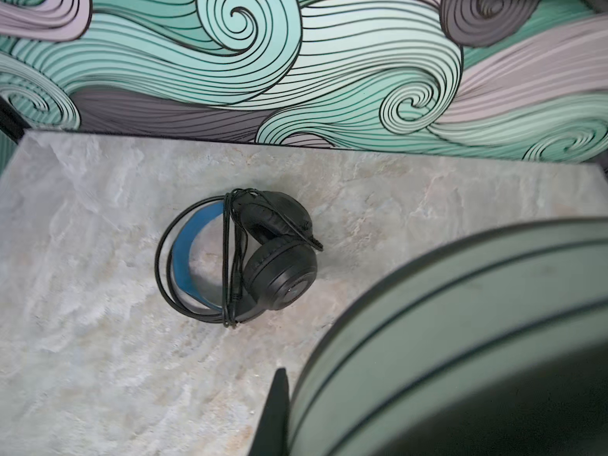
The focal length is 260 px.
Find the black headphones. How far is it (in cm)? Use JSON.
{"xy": [277, 274], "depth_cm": 30.1}
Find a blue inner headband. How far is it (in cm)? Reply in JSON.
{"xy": [208, 212], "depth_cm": 40.0}
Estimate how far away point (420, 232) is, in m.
0.445
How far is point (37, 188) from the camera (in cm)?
43.7
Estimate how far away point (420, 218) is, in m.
0.455
